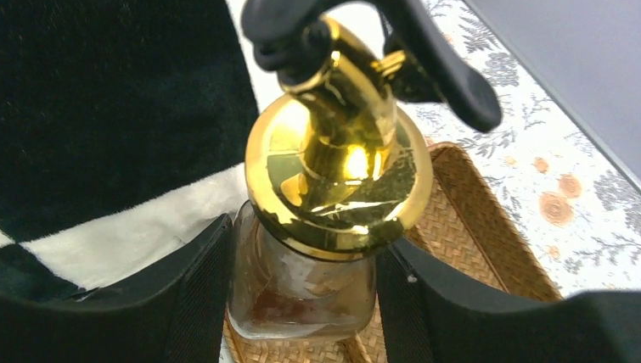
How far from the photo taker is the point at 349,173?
0.078 m

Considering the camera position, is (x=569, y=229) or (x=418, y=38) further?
(x=569, y=229)

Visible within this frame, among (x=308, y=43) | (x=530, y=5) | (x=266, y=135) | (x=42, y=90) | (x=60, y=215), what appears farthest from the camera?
(x=530, y=5)

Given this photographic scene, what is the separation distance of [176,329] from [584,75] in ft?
2.014

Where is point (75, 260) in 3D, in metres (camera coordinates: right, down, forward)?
(-0.156, 0.051, 0.227)

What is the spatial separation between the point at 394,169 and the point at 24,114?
0.609ft

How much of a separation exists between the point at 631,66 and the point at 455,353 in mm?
564

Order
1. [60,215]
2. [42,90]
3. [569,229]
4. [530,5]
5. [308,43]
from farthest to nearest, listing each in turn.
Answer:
[530,5] → [569,229] → [60,215] → [42,90] → [308,43]

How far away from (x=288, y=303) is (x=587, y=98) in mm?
580

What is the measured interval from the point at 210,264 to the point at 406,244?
0.058 m

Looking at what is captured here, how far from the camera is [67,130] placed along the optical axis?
18.1 centimetres

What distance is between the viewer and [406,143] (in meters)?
0.083

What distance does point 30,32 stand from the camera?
16.9 centimetres

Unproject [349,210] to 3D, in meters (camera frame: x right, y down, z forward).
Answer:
(0.006, 0.006, 0.078)

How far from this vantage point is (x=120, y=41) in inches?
7.27

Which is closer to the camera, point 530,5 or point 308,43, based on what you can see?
point 308,43

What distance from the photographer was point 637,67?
17.94 inches

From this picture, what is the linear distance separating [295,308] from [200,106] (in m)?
0.139

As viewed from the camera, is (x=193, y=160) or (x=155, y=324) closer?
(x=155, y=324)

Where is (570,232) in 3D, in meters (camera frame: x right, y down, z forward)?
(0.273, 0.056, 0.402)

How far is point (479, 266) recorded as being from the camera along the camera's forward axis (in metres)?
0.363

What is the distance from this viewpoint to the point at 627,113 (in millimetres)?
484

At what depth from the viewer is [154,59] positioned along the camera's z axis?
0.192m
